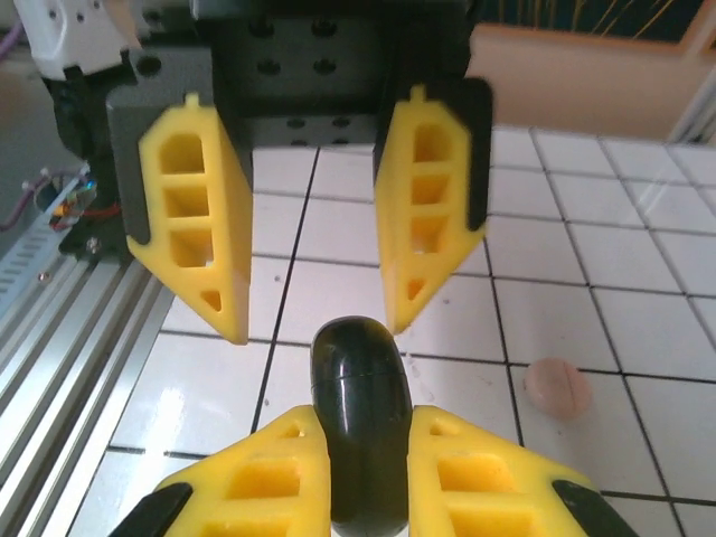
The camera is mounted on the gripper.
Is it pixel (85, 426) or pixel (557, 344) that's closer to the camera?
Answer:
pixel (85, 426)
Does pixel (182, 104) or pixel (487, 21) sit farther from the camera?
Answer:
pixel (487, 21)
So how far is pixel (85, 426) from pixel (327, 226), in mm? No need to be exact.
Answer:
approx. 280 mm
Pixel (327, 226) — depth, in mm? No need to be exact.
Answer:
approx. 477 mm
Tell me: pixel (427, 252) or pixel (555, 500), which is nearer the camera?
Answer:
pixel (555, 500)
